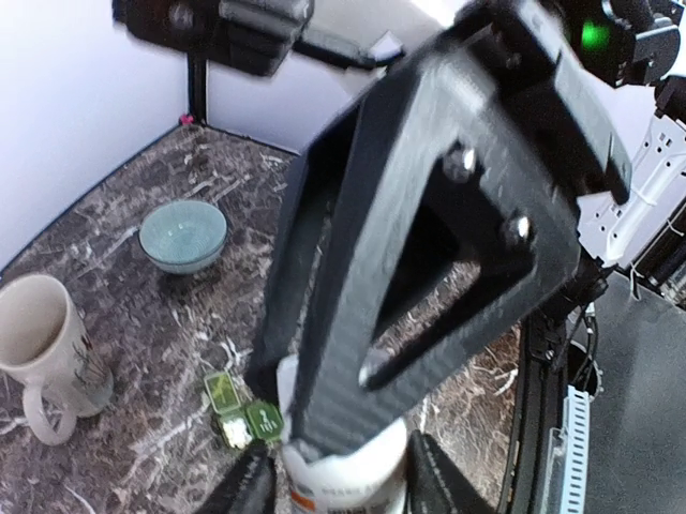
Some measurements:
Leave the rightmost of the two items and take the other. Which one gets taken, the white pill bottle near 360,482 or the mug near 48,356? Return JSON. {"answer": "the mug"}
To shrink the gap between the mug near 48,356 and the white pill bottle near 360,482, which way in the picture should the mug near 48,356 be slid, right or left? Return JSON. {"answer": "right"}
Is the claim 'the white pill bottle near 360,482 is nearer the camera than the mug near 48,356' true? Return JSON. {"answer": "yes"}
